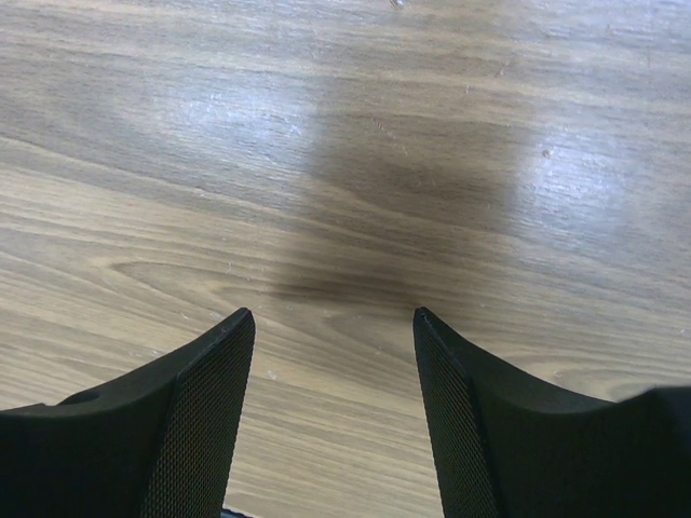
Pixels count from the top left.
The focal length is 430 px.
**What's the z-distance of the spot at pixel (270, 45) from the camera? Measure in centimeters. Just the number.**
11.2

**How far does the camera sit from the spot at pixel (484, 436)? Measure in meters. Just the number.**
0.070

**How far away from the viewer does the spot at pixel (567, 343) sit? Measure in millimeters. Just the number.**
145

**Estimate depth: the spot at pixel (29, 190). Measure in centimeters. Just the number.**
15.8

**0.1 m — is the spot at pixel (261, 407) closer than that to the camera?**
no

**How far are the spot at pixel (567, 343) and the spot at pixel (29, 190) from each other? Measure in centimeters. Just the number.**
20.4

